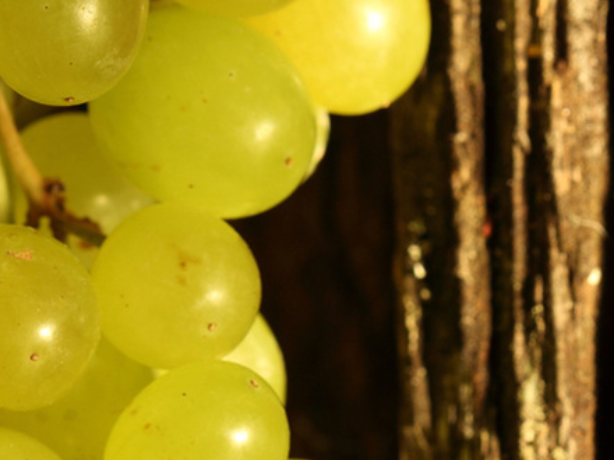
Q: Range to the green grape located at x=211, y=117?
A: 22.3 cm.
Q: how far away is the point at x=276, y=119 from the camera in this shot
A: 22.6 cm.
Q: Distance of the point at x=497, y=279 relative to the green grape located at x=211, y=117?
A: 4.3 cm.
